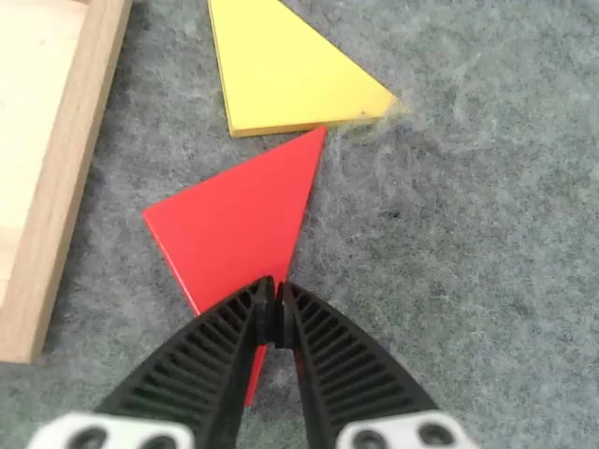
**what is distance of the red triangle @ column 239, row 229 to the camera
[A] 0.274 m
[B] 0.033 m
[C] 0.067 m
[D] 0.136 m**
D

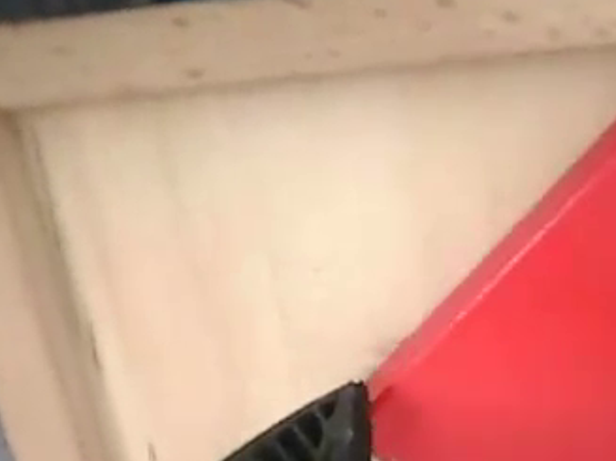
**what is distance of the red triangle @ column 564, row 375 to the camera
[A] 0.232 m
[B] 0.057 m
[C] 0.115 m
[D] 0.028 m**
C

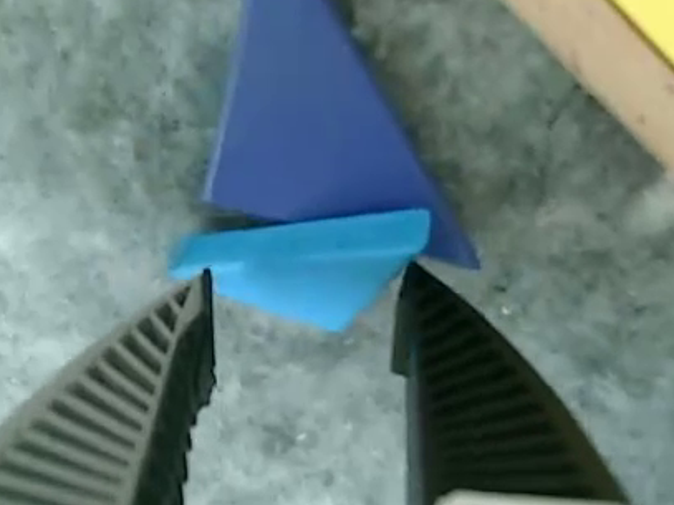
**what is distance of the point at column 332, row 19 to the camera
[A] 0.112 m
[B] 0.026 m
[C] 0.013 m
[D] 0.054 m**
A

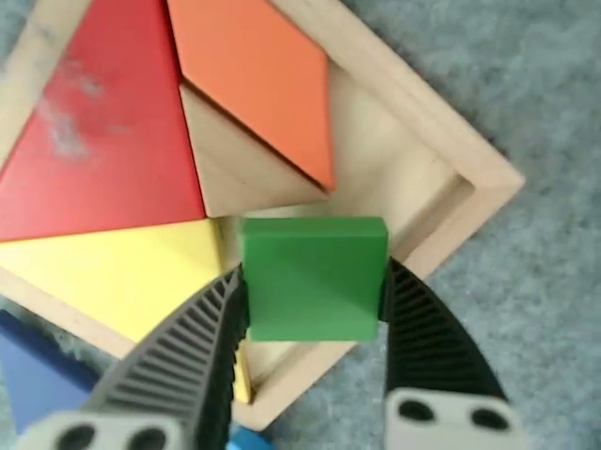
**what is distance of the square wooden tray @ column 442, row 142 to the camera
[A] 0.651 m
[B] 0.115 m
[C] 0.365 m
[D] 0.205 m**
B

